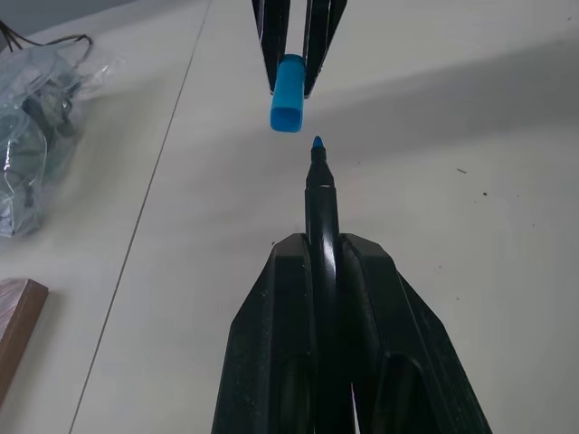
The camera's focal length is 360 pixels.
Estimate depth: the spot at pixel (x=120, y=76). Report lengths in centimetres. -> 39.9 centimetres.
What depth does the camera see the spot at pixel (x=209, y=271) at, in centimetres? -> 21.1 centimetres.
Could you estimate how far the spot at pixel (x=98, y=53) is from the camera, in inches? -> 17.8 inches.
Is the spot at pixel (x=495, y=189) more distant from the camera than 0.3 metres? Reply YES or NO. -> NO.
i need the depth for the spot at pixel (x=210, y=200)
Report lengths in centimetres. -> 24.5 centimetres.
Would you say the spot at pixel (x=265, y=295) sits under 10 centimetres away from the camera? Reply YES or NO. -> YES.
